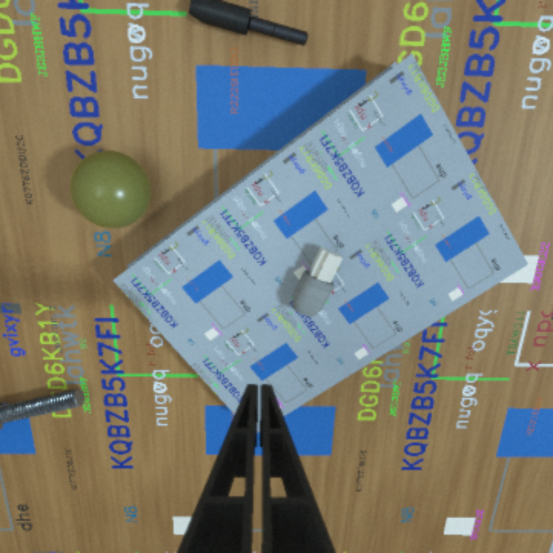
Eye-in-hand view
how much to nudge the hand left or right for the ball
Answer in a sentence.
My estimate is 7.2 centimeters to the left.

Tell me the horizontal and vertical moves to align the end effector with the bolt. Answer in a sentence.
Slide 15.2 centimeters to the left and 7.0 centimeters down.

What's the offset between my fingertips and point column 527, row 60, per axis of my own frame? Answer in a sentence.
Shift 14.1 centimeters to the right, 13.2 centimeters up and 11.1 centimeters forward.

